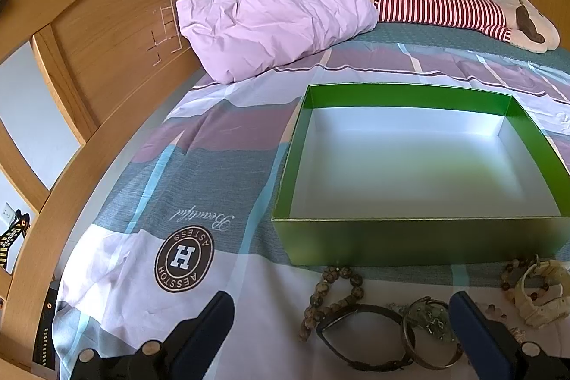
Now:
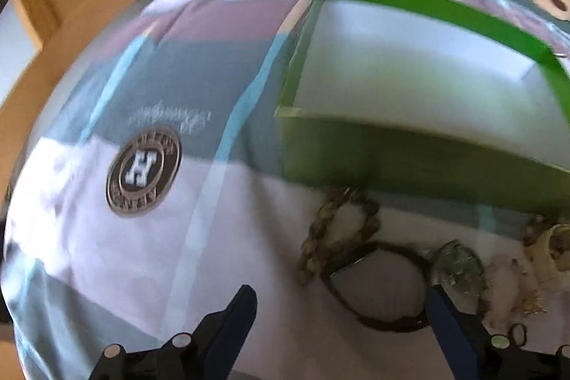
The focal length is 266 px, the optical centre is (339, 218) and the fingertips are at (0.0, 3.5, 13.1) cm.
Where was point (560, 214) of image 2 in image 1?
[536, 254]
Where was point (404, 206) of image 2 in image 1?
[384, 275]
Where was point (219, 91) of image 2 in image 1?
[239, 196]
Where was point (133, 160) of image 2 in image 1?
[176, 250]
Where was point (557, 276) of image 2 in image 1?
[536, 311]
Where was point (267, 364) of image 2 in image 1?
out of view
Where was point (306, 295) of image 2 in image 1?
[306, 347]
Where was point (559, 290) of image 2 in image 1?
[543, 323]
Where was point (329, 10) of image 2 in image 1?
[316, 118]
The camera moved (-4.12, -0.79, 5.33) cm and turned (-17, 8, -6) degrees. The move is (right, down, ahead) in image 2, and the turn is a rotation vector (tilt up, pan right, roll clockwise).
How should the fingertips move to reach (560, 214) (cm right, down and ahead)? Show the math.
Same point in image 1: (536, 254)
Lens distortion: too large to triangulate
Depth by eye: about 18.7 cm
Right of the camera: about 21.0 cm
Down from the camera: about -0.4 cm
Offset = (right, down, depth) - fingertips = (21.0, -0.4, 18.7) - (0.0, 3.5, 13.1) = (21.0, -3.9, 5.6) cm
Is that point where the fingertips would close? no
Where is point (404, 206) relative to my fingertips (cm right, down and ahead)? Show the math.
Same point in image 1: (384, 275)
Lens distortion: small
Corrected for the turn = (384, 275) rotated by (17, -8, 6) degrees = (344, 197)
Shift in x = 344 - 404 = -60 px
Pixels from centre = 344 - 339 = 5 px
Depth = (focal length * move right - pixels from centre * move ahead) / shift = (266 * (-4.12) - 5 * 5.33) / (-60) = (-1095.92 - 26.65) / (-60) = -1122.57 / (-60) = 18.7 cm
Right of the camera = (x - centre x) * depth / focal length = (404 - 339) * 18.7 / 266 = 4.6 cm
Down from the camera = (y - centre y) * depth / focal length = (206 - 218) * 18.7 / 266 = -0.8 cm
Offset = (right, down, depth) - fingertips = (4.6, -0.8, 18.7) - (0.0, 3.5, 13.1) = (4.6, -4.3, 5.6) cm
Is that point where the fingertips would close? no
